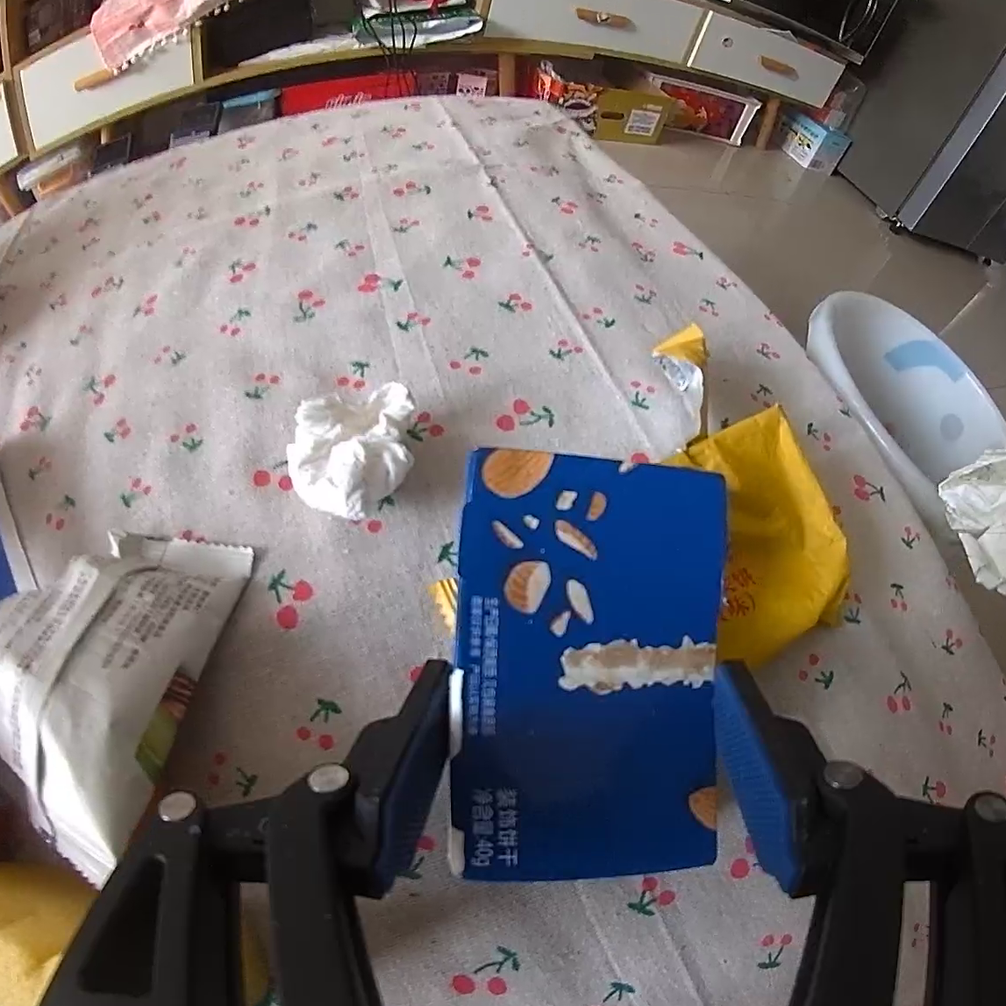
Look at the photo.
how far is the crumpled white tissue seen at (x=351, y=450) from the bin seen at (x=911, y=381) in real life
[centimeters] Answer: about 39 centimeters
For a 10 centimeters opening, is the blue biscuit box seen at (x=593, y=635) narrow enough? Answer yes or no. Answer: yes
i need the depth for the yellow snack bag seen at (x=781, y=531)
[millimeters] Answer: about 151 millimeters
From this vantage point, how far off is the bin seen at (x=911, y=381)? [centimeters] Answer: about 35 centimeters
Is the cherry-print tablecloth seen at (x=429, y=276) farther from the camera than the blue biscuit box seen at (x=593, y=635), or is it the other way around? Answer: the cherry-print tablecloth
